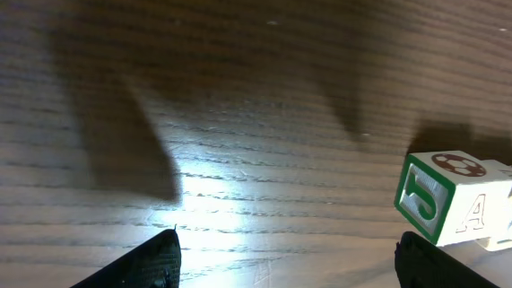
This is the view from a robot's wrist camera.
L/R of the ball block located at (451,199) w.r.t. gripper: Right.
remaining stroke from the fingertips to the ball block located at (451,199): 6 mm.
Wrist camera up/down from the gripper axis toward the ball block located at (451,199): Up.
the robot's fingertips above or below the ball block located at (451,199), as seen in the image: Below.
